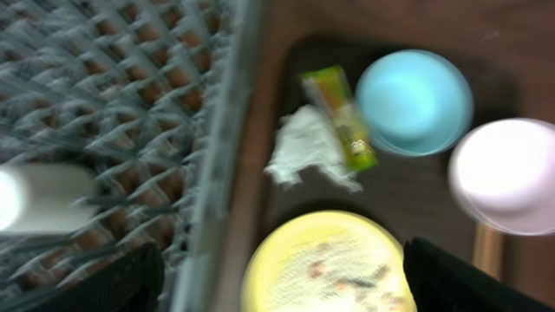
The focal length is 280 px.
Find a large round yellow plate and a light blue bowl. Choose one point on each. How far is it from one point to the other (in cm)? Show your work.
Large round yellow plate: at (316, 226), depth: about 32.5 cm
Light blue bowl: at (413, 90), depth: about 35.2 cm
Difference in the image plane: about 20.6 cm
Depth difference = 35.2 - 32.5 = 2.7 cm
Straight-line distance = sqrt(difference in the image plane^2 + depth difference^2) = sqrt(20.6^2 + 2.7^2) = 20.8 cm
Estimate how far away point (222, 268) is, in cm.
32.5
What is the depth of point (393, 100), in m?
0.352
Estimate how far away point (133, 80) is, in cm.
35.3
